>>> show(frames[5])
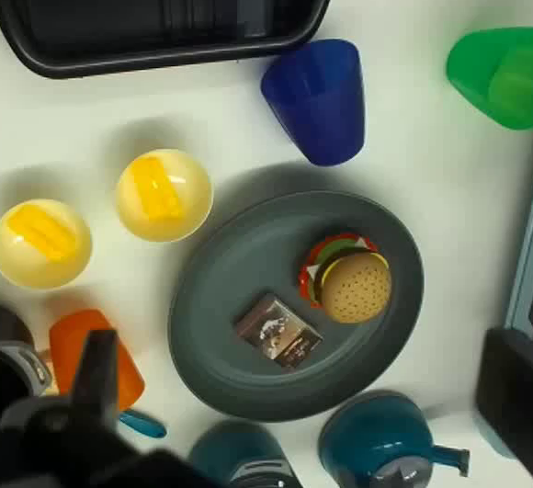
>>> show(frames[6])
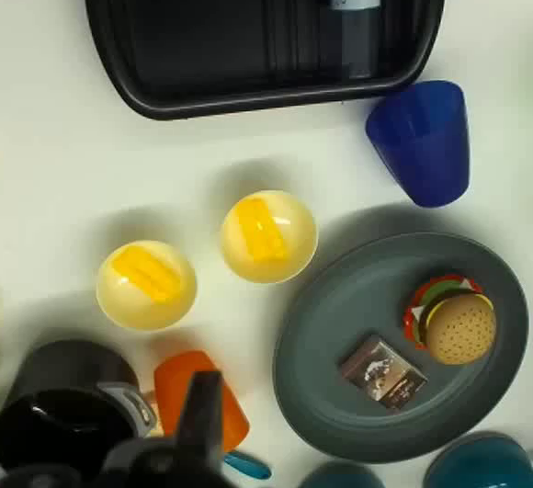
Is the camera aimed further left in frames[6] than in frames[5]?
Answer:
yes
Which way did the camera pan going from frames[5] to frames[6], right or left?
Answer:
left
